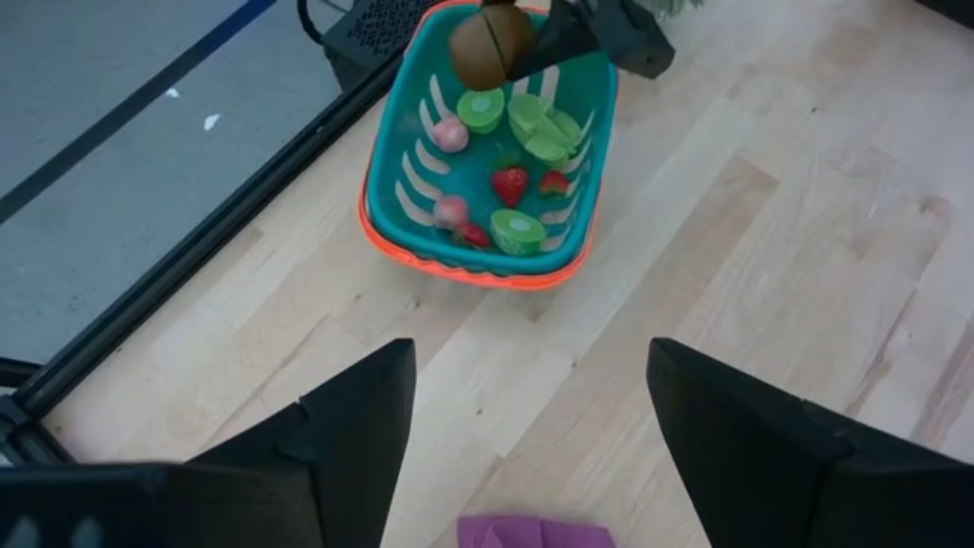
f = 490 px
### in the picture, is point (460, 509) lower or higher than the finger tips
Point (460, 509) is lower in the picture.

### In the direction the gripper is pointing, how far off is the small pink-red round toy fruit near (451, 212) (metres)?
Close to 0.309 metres.

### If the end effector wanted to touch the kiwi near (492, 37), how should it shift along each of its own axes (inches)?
In the end effector's own frame, reaching the kiwi near (492, 37) takes a move of 0.4 inches to the left, 3.8 inches up and 10.6 inches forward.

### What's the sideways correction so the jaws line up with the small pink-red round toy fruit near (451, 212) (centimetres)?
4.4 centimetres to the left, more or less.

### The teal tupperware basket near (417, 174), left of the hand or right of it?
Left, judging by the image.

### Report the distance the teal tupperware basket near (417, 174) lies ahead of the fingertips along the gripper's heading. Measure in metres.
0.336 metres or so.

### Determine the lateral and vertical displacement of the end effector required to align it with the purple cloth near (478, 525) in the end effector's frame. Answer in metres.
Move 0.020 metres to the left and 0.232 metres down.

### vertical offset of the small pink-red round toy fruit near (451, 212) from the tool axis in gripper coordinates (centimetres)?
Move 3.3 centimetres down.

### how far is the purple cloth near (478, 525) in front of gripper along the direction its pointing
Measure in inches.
6.9 inches forward.

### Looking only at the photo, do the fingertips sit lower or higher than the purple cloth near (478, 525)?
The fingertips are higher in the photo.

